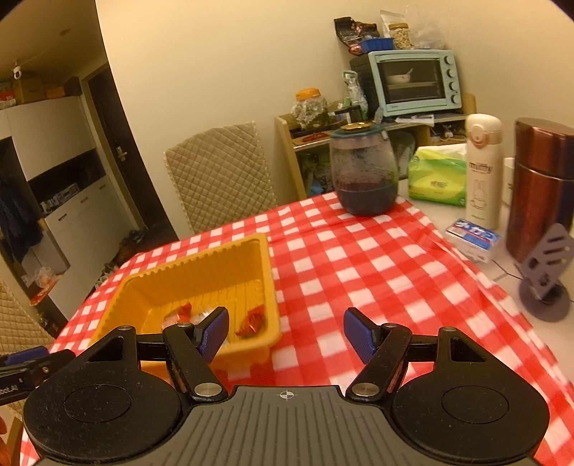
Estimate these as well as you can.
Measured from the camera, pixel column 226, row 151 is 1.094 metres away.
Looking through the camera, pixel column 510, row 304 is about 0.235 metres away.
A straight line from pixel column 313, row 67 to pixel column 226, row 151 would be 0.624 metres long.
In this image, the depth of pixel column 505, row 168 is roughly 0.344 metres.
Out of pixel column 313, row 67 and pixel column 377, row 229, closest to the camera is pixel column 377, row 229.
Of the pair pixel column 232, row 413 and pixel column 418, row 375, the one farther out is pixel column 418, row 375.
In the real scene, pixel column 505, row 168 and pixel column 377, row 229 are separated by 0.278 metres, point to point.
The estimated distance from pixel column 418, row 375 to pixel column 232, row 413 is 0.218 metres.
